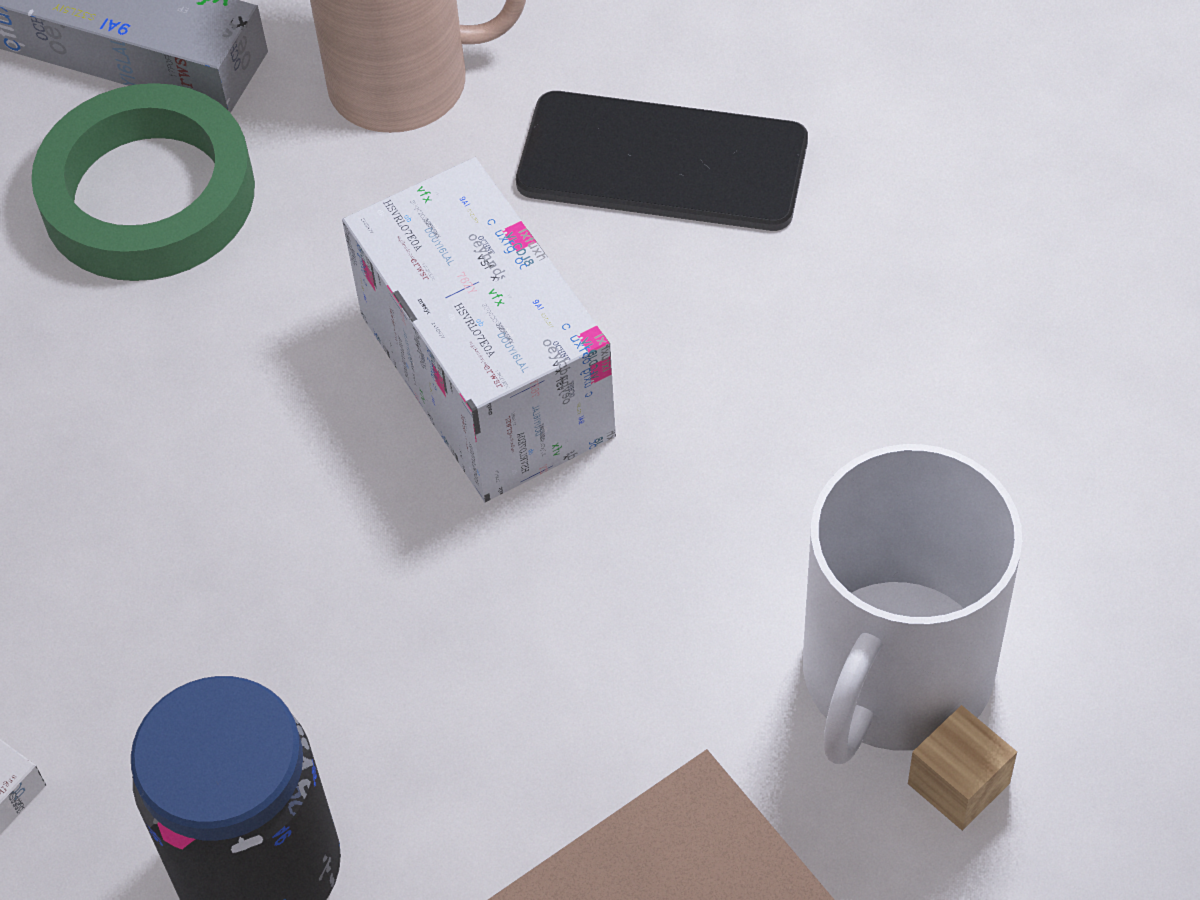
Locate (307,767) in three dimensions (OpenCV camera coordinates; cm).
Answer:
(-11.5, 12.5, 97.9)

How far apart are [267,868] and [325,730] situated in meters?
0.119

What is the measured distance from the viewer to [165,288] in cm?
123.1

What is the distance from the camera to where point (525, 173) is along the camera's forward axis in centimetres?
125.2

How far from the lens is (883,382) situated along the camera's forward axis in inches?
46.60

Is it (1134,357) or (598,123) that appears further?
(598,123)

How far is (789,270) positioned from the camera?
1.222 metres

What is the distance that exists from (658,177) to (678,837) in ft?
1.229

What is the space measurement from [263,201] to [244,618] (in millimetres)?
242

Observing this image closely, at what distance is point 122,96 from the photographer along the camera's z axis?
1.269 meters

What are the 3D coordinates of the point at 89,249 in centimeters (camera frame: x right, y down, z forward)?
(-25.1, -9.9, 121.9)

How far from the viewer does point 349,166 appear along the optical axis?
4.165 ft

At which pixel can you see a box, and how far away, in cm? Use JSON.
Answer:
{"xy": [482, 328], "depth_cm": 111.4}

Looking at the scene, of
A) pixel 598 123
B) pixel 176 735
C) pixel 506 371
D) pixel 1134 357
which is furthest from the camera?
pixel 598 123

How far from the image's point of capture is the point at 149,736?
968mm

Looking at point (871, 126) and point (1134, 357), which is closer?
point (1134, 357)

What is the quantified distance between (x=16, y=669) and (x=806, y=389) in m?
0.389

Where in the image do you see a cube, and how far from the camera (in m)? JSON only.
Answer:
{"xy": [961, 767], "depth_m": 1.038}

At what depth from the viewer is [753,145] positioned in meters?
1.256
